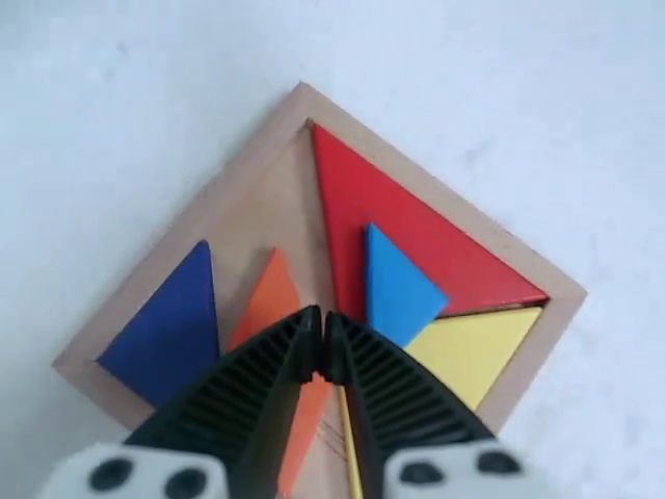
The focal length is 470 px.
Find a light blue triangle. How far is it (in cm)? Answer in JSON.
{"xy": [395, 291], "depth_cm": 14.5}
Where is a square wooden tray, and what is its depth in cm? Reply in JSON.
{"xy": [187, 214], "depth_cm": 15.0}
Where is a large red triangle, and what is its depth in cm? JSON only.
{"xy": [416, 224], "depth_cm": 15.4}
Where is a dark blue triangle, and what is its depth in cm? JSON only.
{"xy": [166, 327], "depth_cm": 14.2}
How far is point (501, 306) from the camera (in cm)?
15.3
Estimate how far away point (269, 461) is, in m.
0.097
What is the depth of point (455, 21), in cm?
17.5
